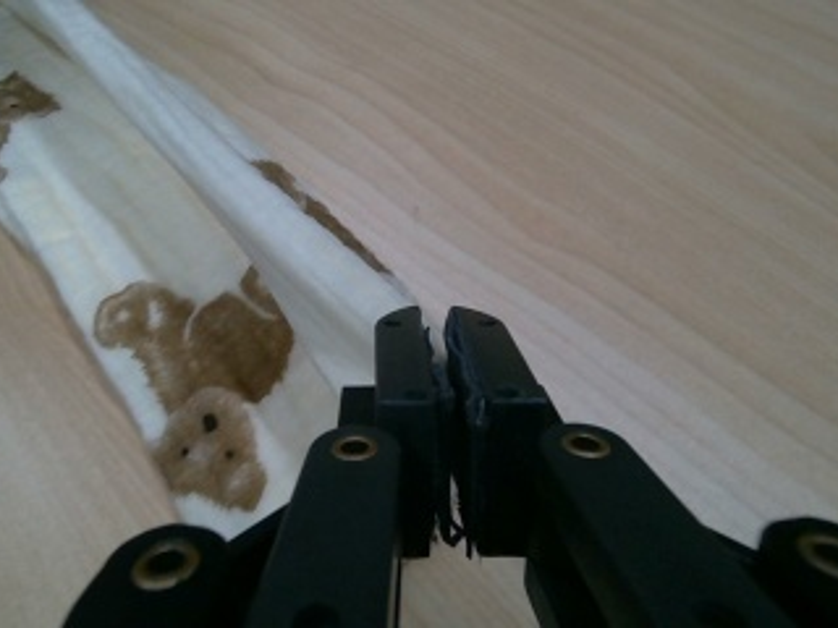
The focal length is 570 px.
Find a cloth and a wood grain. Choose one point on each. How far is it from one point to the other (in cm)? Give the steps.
Cloth: pixel (226, 294), depth ≈ 18.2 cm
Wood grain: pixel (635, 174), depth ≈ 20.9 cm
Offset across the image ≈ 15.0 cm
Depth offset = 20.9 − 18.2 = 2.7 cm
Distance = √(offset across the image² + depth offset²) = √(15.0² + 2.7²) = 15.2 cm
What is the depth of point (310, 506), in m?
0.059
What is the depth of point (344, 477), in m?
0.063
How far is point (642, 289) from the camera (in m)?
0.182
